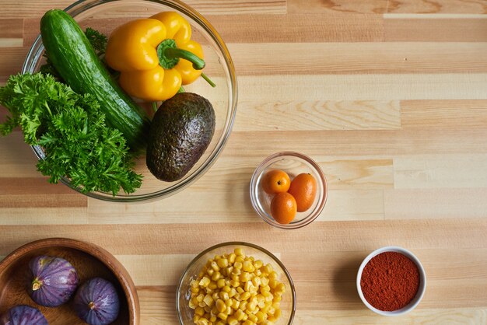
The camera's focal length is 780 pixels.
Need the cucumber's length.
17.6 centimetres.

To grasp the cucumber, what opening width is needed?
4.1 centimetres.

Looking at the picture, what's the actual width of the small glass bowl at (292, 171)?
9.3 centimetres.

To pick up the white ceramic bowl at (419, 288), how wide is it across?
8.1 centimetres.

